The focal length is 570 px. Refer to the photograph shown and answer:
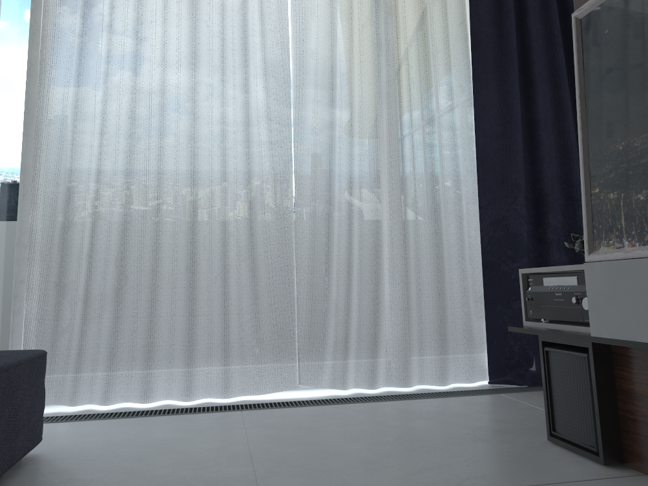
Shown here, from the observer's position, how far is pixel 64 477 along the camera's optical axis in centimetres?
150

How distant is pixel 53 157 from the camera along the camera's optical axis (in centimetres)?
244

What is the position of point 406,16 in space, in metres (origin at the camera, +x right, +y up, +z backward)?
(0.42, 1.15, -2.82)

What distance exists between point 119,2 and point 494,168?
1.94 m

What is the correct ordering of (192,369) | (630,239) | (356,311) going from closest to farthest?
1. (630,239)
2. (192,369)
3. (356,311)

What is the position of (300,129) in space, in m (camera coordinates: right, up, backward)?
(-0.11, 0.53, -2.62)

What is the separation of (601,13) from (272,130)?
1.49 metres

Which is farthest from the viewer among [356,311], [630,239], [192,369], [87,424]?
[356,311]

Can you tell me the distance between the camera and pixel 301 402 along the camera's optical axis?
7.84ft

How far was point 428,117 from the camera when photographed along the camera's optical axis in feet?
8.89

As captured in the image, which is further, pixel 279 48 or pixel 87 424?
pixel 279 48

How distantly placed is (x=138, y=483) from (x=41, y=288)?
1.24m

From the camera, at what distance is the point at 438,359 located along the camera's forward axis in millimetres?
2632

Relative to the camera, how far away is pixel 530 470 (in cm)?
147

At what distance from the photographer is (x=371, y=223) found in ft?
8.67

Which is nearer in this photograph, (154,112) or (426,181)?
(154,112)

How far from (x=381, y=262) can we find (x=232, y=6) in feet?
4.61

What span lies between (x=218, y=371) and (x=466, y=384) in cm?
115

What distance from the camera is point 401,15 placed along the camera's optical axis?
2.81m

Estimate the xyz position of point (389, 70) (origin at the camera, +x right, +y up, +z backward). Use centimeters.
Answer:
(32, 85, -276)

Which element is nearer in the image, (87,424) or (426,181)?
(87,424)

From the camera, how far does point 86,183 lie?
2460 mm

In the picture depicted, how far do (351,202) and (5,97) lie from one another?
5.42 feet
